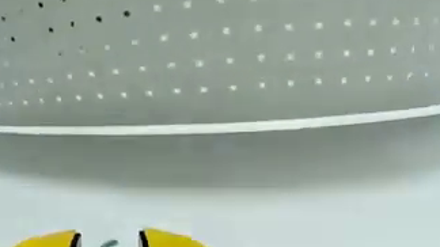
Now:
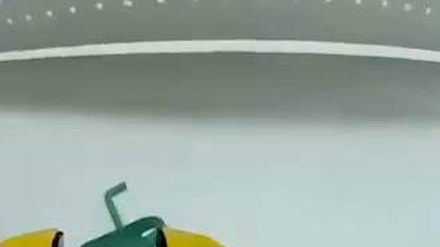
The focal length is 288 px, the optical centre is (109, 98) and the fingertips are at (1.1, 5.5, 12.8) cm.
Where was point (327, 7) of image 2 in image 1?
[316, 89]
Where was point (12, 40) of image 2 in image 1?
[28, 115]
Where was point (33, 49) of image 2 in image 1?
[46, 126]
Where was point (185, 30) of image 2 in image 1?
[186, 114]
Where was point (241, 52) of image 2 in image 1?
[236, 132]
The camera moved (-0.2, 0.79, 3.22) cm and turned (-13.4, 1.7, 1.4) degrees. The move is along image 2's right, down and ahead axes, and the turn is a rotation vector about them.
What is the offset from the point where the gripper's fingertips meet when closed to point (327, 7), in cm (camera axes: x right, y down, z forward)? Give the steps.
Same point in image 1: (316, 89)
Lens distortion: too large to triangulate
Depth ≈ 15.4 cm
Right of the camera ≈ 15.6 cm
Down from the camera ≈ -6.5 cm
From the fingertips = (right, down, depth) - fingertips = (15.6, -6.5, 15.4) - (1.1, 5.5, 12.8) = (14.5, -12.0, 2.6) cm
Would closing now pinch that exact spot? no
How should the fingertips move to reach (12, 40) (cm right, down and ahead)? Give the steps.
Same point in image 1: (28, 115)
Lens distortion: small
With the camera's turn undone = (28, 115) rotated by (13.4, -1.7, -1.4) degrees = (17, 49)
Shift in y = 49 - 40 = 9 px, too small to triangulate
Depth ≈ 29.2 cm
Right of the camera ≈ -10.4 cm
Down from the camera ≈ -6.3 cm
From the fingertips = (right, down, depth) - fingertips = (-10.4, -6.3, 29.2) - (1.1, 5.5, 12.8) = (-11.5, -11.8, 16.4) cm
Would closing now pinch that exact spot? no
